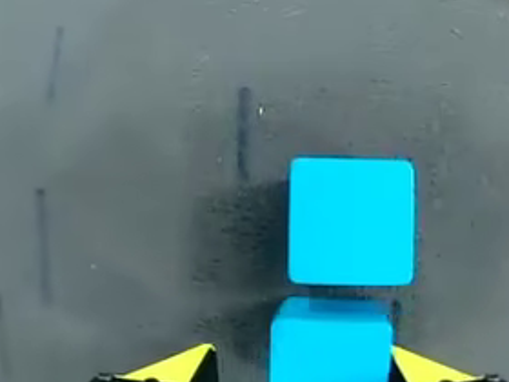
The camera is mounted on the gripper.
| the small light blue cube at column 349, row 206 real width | 2.9 centimetres |
